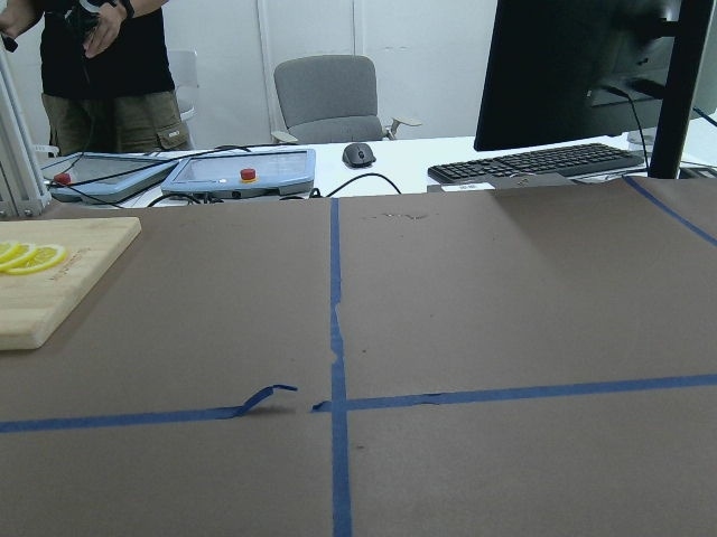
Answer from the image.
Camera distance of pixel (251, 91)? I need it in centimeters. 243.5 centimeters
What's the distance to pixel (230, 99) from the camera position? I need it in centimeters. 244.3 centimeters
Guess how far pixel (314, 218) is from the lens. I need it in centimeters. 63.6 centimeters
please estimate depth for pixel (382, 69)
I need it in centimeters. 244.2 centimeters
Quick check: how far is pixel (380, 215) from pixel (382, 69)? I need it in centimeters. 200.0 centimeters
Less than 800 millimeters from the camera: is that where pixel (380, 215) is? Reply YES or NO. YES
